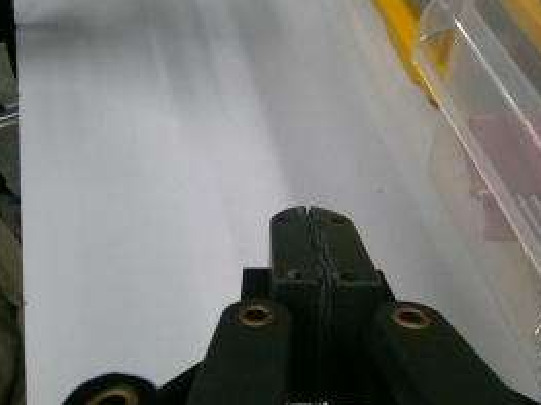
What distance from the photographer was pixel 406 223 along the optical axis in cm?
29.3

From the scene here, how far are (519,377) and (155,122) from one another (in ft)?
1.000

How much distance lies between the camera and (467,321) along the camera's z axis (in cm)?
25.9

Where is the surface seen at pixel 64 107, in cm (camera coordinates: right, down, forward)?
(-17.8, -8.2, 38.4)

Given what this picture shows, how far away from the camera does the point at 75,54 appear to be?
0.414 metres

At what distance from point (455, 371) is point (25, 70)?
0.457 metres

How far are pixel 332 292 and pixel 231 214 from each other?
239 mm

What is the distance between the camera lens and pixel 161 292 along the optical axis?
0.294 m

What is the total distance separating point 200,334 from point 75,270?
104mm

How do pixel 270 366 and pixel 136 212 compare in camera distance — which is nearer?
pixel 270 366

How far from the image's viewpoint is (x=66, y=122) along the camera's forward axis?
0.375 meters

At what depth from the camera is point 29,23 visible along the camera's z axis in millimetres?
443

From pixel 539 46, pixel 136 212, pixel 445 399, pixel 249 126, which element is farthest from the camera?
pixel 249 126

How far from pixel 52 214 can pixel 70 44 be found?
184mm

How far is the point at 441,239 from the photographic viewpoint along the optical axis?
0.285 metres

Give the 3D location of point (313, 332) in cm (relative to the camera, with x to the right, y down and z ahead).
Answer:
(0.8, 2.3, 7.9)

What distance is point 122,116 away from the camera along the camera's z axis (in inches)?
14.60

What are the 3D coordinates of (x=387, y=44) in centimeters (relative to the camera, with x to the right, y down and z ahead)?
(9.6, -13.0, 36.9)

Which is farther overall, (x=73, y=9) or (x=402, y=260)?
(x=73, y=9)

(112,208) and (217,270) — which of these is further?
(112,208)

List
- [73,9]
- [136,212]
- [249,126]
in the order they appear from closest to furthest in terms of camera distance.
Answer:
[136,212] → [249,126] → [73,9]

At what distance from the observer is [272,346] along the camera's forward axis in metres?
0.064

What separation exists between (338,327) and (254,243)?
0.224 metres
